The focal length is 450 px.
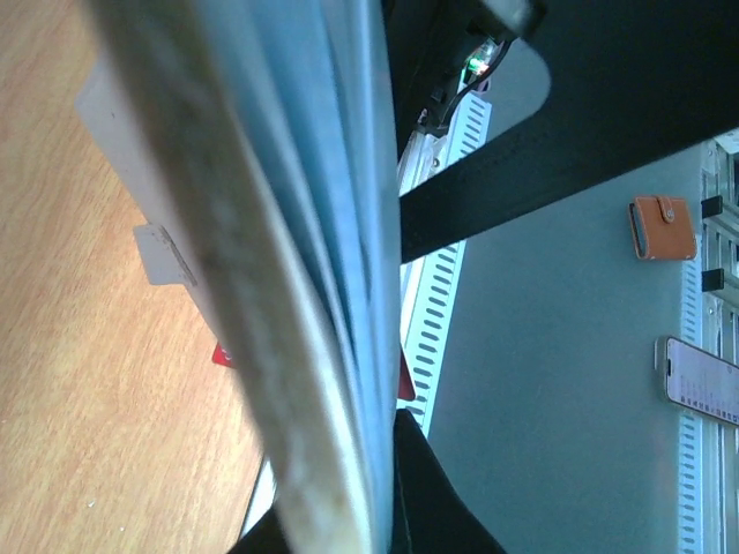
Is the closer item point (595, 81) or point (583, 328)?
point (595, 81)

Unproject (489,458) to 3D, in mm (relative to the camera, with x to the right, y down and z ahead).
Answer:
(111, 167, 405)

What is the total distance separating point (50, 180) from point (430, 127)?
32.4 centimetres

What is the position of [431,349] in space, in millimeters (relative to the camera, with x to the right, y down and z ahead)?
(58, 67, 402)

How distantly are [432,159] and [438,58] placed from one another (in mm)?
363

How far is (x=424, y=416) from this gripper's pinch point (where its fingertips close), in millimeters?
307

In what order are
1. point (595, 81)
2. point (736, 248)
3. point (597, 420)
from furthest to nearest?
1. point (736, 248)
2. point (597, 420)
3. point (595, 81)

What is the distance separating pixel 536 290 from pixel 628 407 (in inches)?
6.86

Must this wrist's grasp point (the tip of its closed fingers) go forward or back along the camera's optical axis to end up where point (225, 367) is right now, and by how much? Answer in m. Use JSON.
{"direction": "forward", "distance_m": 0.233}

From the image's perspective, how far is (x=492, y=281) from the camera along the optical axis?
44.9 centimetres

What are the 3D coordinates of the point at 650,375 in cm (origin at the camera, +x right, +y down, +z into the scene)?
(33.1, 11.9, 52.1)

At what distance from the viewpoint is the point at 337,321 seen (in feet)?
0.203

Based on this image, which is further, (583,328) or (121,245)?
(583,328)

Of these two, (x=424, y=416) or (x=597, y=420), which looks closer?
(x=424, y=416)

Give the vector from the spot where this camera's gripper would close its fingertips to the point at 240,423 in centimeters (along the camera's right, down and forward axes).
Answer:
(-9.1, 7.4, 23.0)

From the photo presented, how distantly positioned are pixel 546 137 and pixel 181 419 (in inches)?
12.51

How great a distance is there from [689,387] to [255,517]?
1.649ft

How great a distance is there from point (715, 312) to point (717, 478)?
8.25 inches

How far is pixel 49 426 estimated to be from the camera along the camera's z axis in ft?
0.907

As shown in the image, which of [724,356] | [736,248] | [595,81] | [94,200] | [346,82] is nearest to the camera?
[595,81]

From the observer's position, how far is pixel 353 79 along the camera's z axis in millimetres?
68

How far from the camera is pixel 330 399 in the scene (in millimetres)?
61

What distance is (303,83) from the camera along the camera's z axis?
0.205 ft

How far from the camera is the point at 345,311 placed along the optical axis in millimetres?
63

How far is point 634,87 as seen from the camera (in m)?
0.044

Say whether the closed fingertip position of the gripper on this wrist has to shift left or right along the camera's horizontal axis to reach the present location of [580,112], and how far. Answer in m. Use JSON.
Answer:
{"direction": "right", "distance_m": 0.023}

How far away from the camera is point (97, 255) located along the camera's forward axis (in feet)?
1.007
